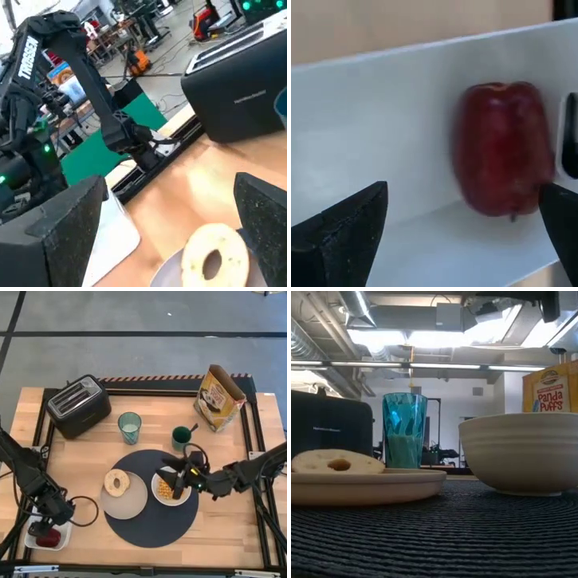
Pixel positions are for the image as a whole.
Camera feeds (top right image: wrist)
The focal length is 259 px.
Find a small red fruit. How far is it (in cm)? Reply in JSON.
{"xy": [505, 148], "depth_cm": 15.7}
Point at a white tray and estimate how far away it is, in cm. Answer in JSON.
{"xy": [340, 126], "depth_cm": 16.4}
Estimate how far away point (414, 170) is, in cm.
19.5
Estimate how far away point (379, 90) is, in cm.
16.5
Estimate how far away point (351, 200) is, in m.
0.085
